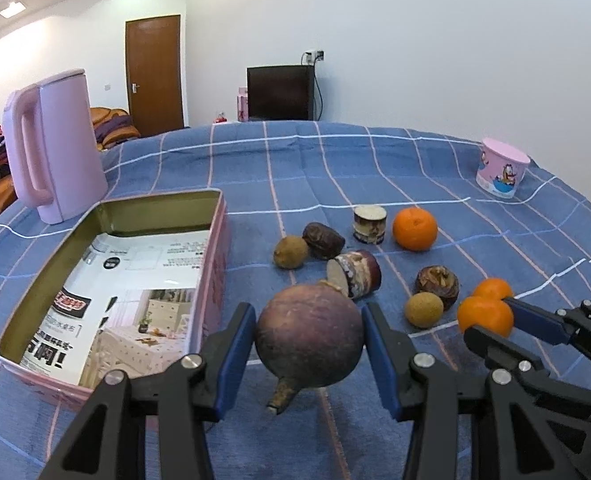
Operator: Q: distance between point column 263, row 187 and point column 413, row 276? Measure in inches. Roughly is fine.
Robot: ~9 in.
Operator: In terms of distance to the camera, which is greater: point column 412, row 225 or point column 231, row 107?
Robot: Point column 231, row 107.
Operator: how far is point column 204, row 152 from point column 412, row 225 in real life
Measure in inches. Roughly is fine.
Robot: ~13 in.
Operator: Is point column 413, row 276 in excess of 5.6 in from the lens?
Robot: Yes.
Operator: Report the depth value at point column 204, row 152. Measure in inches. Roughly is fine.
Robot: ~16 in.
Operator: How far is point column 231, row 107 to point column 489, row 64? Measure in inches. Roughly is fine.
Robot: ~97 in.
Operator: Depth order question: does point column 489, row 64 come after point column 465, row 89 going away from the camera?
Robot: No.
